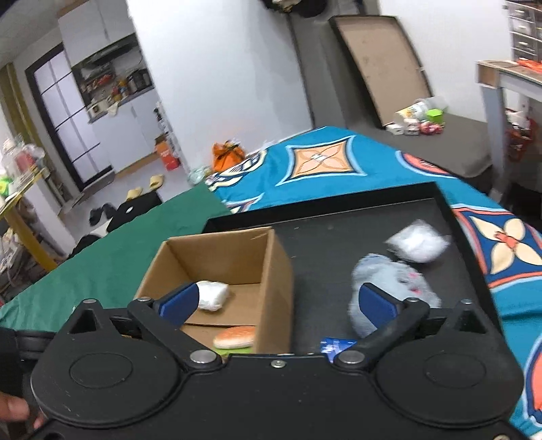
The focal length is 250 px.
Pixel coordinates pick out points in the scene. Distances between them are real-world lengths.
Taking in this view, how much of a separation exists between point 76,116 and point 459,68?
3.455m

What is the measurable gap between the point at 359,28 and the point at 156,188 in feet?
5.690

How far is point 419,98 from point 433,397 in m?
1.001

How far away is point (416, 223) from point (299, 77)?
1.565 meters

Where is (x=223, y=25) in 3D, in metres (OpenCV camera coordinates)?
(-0.324, -1.163, 1.129)

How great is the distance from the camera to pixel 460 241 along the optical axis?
0.279 metres

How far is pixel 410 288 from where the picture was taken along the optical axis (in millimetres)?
210

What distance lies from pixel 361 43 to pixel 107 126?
97.39 inches

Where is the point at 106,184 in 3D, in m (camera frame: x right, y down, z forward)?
(-1.986, -0.443, 2.403)

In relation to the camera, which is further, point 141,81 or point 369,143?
point 141,81

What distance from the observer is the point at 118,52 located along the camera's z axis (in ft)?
6.029

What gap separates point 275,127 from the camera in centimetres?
163.3

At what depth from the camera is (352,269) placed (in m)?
0.323

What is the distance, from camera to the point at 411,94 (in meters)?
0.734

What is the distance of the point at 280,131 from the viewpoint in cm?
166.3

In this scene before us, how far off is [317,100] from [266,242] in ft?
4.964

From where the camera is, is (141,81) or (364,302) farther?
(141,81)

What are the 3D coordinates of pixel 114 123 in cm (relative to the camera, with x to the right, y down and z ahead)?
(-167.0, -101.4, 203.0)

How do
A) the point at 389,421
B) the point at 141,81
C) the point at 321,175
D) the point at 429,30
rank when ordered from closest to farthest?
the point at 389,421 < the point at 321,175 < the point at 429,30 < the point at 141,81

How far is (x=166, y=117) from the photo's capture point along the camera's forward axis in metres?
1.389

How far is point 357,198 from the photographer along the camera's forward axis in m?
0.392

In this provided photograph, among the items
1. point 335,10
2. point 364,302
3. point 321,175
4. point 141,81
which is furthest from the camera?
point 141,81

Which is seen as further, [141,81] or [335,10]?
[141,81]
